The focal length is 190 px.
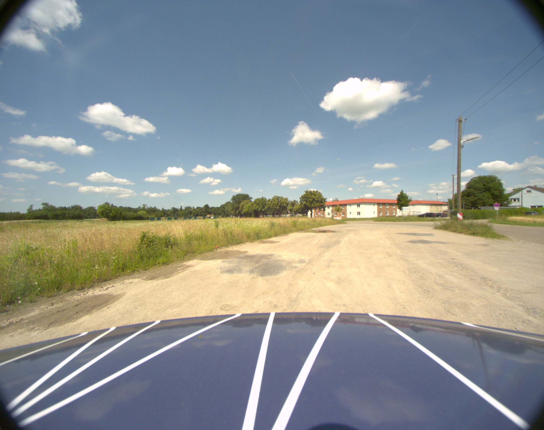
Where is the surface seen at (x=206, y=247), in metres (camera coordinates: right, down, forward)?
(-3.21, 1.48, 9.23)

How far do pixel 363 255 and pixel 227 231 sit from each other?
8515mm

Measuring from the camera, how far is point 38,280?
4282mm

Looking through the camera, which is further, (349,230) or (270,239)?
(349,230)

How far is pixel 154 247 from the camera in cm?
755

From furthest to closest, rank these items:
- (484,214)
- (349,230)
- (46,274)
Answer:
1. (484,214)
2. (349,230)
3. (46,274)

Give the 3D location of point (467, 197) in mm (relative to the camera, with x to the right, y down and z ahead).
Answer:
(75991, -7557, 74832)

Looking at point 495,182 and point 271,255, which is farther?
point 495,182

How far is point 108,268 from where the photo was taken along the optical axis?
5.46m

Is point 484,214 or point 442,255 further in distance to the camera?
point 484,214

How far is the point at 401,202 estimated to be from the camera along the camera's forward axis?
3982cm

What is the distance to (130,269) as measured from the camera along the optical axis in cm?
586

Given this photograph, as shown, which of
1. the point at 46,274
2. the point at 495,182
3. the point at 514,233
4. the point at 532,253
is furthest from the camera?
the point at 495,182

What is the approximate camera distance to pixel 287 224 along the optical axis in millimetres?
18857

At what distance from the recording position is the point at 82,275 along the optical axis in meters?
5.00

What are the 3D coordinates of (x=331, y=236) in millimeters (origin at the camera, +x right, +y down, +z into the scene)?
(4468, 1462, 14688)

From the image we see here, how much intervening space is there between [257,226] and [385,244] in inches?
368

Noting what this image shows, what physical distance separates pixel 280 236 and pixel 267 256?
7280 mm

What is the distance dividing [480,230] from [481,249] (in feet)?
16.7

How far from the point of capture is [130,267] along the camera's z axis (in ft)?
19.3

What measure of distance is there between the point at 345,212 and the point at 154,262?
74.8m

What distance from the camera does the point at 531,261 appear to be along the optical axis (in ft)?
20.1

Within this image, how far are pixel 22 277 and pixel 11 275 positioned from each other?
0.92 m
